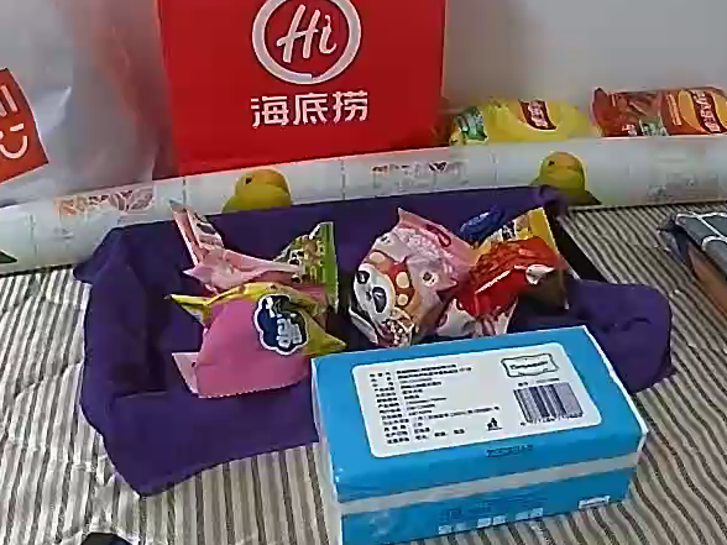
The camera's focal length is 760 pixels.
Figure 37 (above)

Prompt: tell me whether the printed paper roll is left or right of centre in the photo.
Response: left

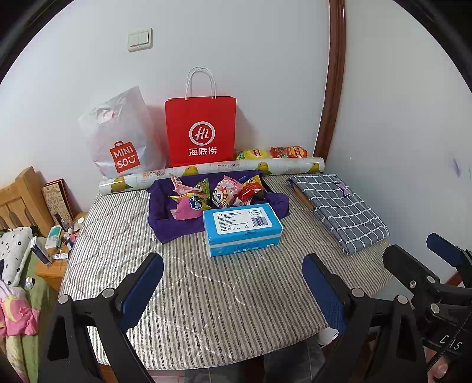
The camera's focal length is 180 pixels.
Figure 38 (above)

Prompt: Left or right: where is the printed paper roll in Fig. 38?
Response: left

